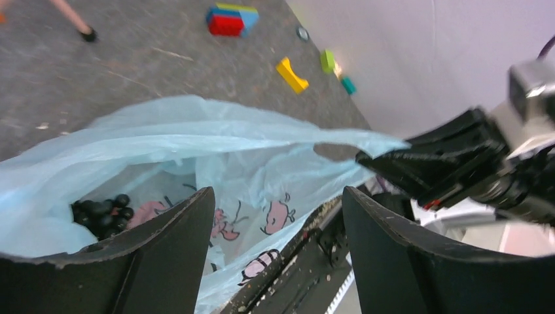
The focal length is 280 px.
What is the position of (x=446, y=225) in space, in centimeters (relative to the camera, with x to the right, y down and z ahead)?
(46.8, 19.1, 80.1)

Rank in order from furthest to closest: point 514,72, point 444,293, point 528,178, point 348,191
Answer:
1. point 528,178
2. point 514,72
3. point 348,191
4. point 444,293

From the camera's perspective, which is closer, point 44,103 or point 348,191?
point 348,191

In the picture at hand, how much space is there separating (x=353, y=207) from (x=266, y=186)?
227mm

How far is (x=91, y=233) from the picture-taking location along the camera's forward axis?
1.066ft

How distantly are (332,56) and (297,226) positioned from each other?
0.549 meters

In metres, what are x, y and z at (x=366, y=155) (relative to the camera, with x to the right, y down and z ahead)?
(0.090, -0.003, 0.303)

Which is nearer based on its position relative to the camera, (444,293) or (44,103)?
(444,293)

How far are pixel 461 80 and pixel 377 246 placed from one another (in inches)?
26.10

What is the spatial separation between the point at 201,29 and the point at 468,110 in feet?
1.597

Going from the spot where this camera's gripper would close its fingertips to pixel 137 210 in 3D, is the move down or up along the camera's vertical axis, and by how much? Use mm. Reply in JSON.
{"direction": "down", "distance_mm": 55}

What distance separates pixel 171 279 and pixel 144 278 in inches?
0.75

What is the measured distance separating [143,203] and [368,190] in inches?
16.49

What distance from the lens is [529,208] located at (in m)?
0.284

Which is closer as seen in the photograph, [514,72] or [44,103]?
[514,72]

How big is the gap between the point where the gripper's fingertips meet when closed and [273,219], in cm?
16.7

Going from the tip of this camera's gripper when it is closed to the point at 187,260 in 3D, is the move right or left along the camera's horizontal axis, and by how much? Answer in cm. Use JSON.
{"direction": "left", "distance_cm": 3.3}

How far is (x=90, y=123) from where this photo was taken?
0.397 meters

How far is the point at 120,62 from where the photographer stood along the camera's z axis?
0.446 meters

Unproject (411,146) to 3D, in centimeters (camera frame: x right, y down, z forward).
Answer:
(13.3, -1.2, 28.9)

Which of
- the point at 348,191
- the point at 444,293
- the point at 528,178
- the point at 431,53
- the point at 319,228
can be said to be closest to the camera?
the point at 444,293

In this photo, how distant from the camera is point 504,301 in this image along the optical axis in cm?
4.6

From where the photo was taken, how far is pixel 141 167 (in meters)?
0.414

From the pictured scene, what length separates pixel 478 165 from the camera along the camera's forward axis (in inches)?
10.26

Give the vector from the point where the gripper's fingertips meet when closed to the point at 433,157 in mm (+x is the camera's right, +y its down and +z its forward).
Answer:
(149, -19, 124)

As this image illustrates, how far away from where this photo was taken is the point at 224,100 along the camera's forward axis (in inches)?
21.01

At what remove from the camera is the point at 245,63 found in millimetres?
589
